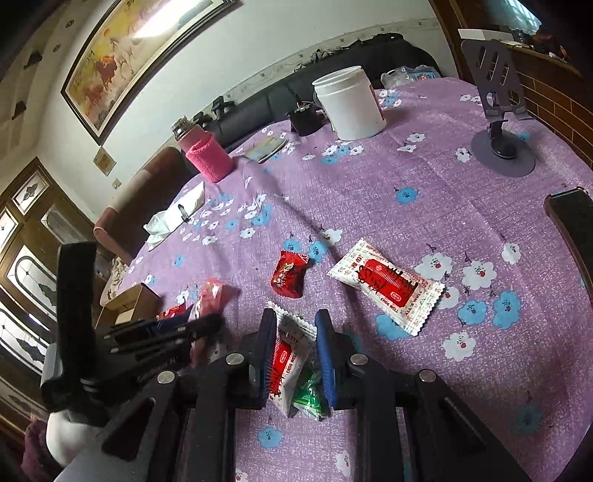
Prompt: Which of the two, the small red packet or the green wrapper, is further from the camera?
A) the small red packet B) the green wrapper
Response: A

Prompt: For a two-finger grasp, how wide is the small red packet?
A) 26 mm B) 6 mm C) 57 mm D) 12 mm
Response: A

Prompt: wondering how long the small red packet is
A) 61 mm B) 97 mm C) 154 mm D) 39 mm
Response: D

